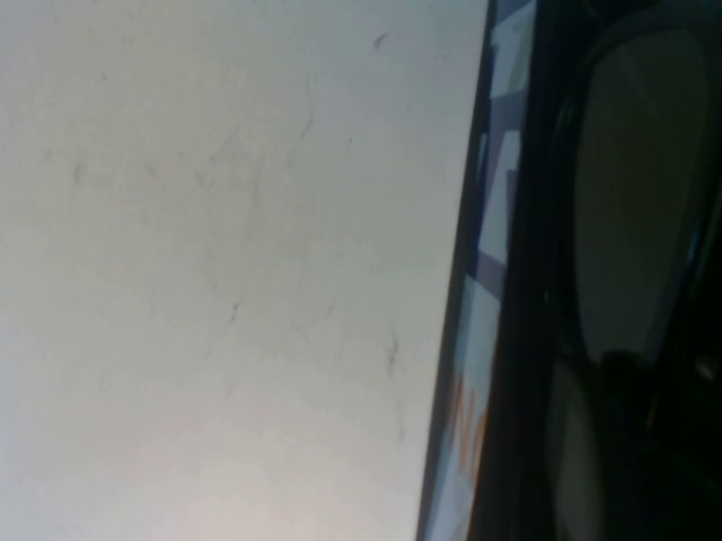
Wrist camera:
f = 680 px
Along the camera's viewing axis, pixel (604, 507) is 3 inches out.
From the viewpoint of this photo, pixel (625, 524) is 3 inches away.
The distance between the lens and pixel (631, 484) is 3 inches.
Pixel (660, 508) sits 3 inches from the camera.
